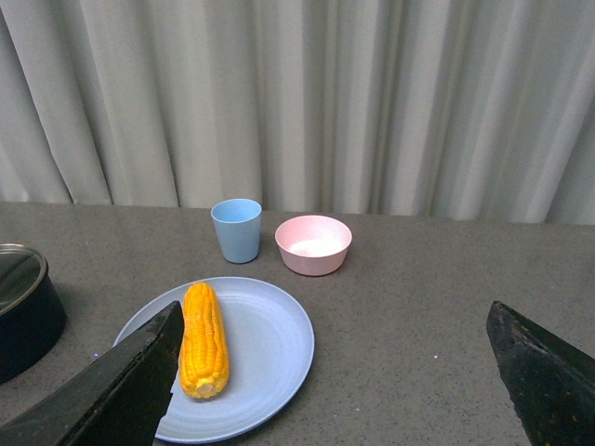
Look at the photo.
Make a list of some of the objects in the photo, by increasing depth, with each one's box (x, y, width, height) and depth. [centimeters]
- yellow corn cob: [179, 282, 51, 117], 36.8 cm
- black pot: [0, 244, 66, 139], 41.4 cm
- white plate: [114, 277, 200, 167], 44.9 cm
- blue cup: [211, 199, 50, 65], 61.7 cm
- pink bowl: [275, 215, 77, 61], 63.3 cm

